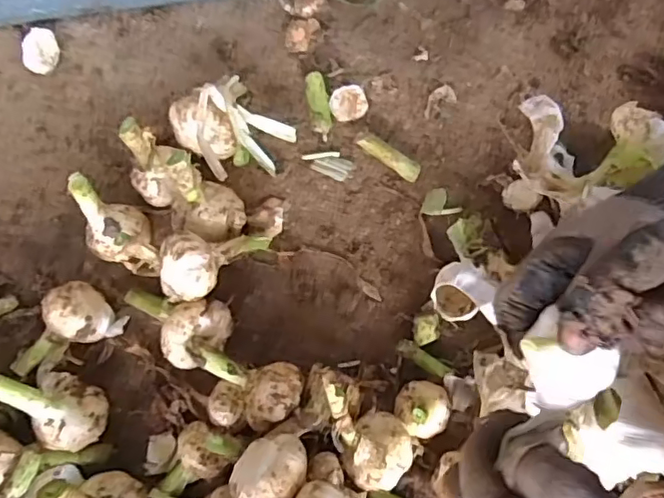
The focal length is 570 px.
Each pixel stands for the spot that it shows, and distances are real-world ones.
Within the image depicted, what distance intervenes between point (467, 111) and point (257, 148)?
207 mm

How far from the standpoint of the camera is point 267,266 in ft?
1.72

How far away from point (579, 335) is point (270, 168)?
1.170 ft

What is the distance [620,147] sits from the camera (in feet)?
1.65

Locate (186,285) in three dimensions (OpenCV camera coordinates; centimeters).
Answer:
(-10.9, 2.8, 44.3)

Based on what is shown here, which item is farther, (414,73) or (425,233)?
(414,73)

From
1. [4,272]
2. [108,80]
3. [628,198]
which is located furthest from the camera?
[108,80]

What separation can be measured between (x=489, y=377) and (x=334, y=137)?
271mm

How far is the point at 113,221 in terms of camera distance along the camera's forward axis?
19.93 inches

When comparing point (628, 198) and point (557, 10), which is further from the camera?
point (557, 10)

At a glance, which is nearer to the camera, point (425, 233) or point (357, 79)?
point (425, 233)

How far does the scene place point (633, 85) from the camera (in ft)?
1.79

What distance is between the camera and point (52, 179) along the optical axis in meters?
0.57

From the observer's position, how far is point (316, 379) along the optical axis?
0.45m

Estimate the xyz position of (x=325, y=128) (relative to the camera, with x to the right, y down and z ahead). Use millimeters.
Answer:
(-5, -114, 553)

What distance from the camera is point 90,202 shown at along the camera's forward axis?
0.48 m

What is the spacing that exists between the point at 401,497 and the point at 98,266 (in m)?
0.34

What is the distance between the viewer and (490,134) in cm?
54.6

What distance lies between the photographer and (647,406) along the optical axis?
0.36 metres

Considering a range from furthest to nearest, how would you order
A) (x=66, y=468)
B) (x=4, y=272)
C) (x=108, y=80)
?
1. (x=108, y=80)
2. (x=4, y=272)
3. (x=66, y=468)

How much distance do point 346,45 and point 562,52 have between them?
0.22 meters

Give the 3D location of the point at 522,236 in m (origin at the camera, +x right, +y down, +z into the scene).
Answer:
(0.172, -0.011, 0.503)

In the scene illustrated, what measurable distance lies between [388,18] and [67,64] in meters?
0.33
